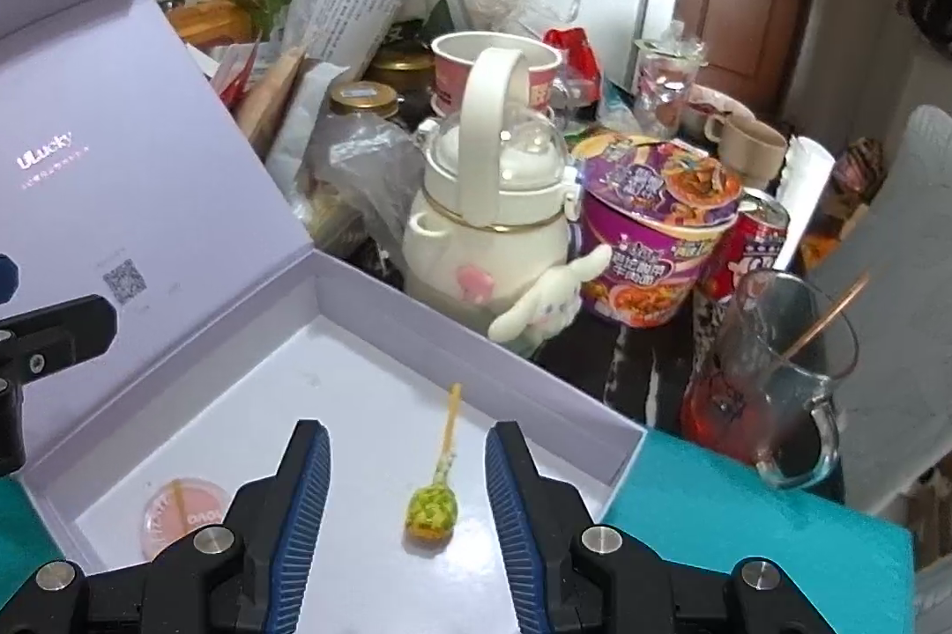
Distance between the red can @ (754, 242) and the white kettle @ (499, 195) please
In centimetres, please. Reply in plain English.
The actual distance between the red can @ (754, 242) and the white kettle @ (499, 195) is close to 25.3 centimetres.

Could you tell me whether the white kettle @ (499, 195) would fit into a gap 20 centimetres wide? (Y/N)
Y.

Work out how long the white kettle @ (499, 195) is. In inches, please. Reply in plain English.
The maximum extent of the white kettle @ (499, 195) is roughly 5.7 inches.

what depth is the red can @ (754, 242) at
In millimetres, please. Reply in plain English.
Measured from the camera, the red can @ (754, 242) is 364 millimetres away.

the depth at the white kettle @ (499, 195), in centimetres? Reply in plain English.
Looking through the camera, the white kettle @ (499, 195) is about 25.5 centimetres away.

